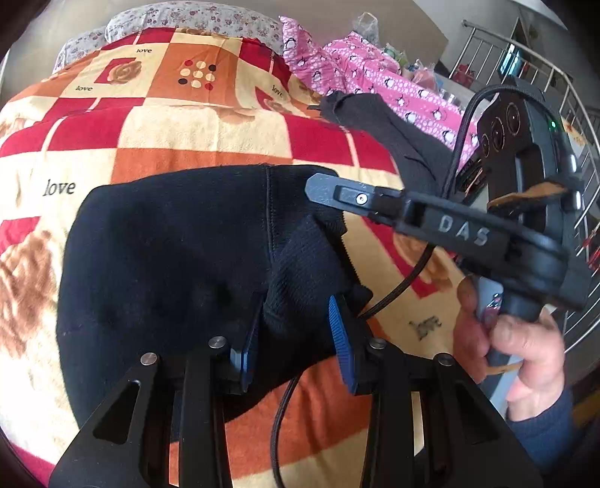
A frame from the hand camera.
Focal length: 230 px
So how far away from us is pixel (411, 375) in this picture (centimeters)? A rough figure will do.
6 cm

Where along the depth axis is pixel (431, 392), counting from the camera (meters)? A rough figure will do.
0.06 m

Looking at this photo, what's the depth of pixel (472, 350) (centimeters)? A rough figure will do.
9 cm

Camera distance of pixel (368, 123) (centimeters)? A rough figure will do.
66 cm

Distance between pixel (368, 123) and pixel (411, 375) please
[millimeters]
768 mm

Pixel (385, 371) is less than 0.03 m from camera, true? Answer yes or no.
No

